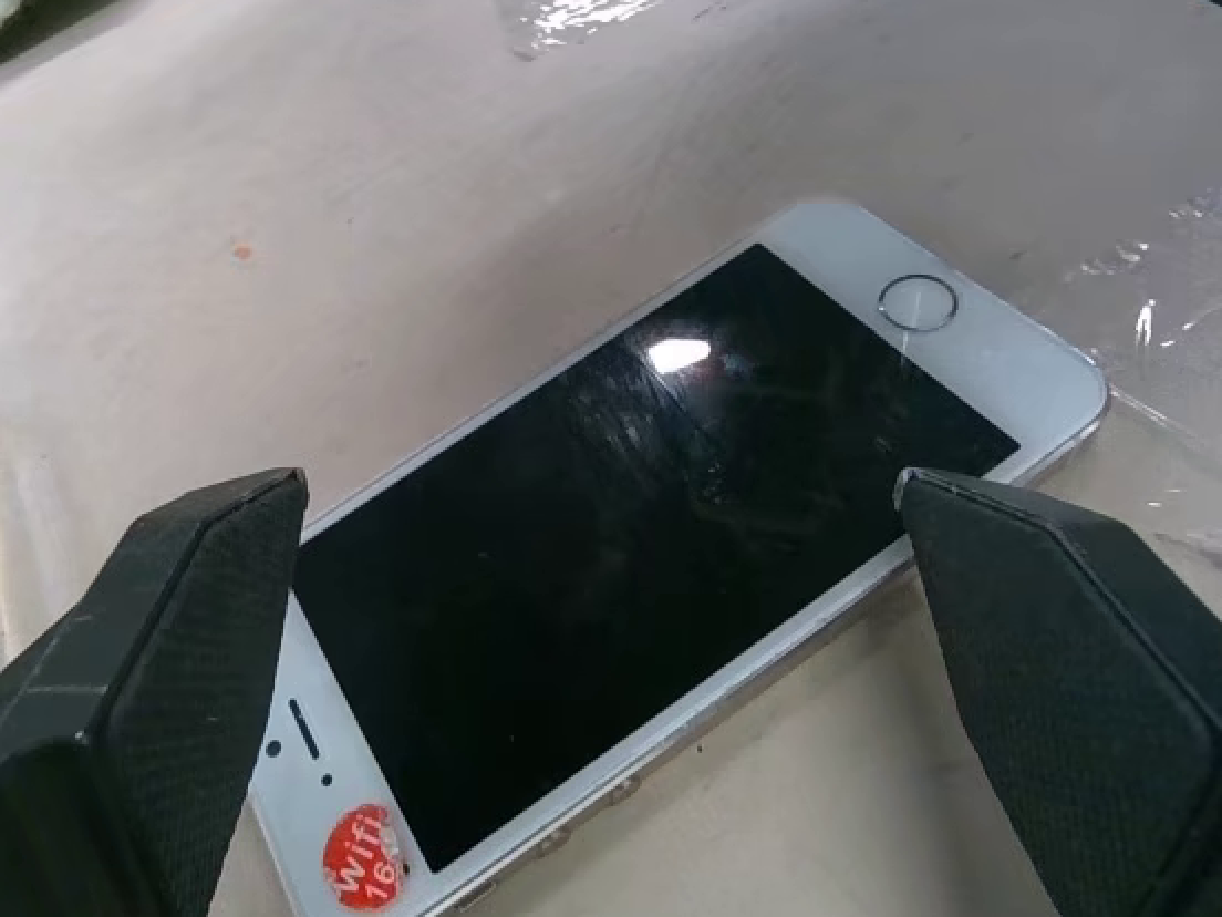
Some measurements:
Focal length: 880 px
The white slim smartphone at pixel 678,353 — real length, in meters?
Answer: 0.119 m
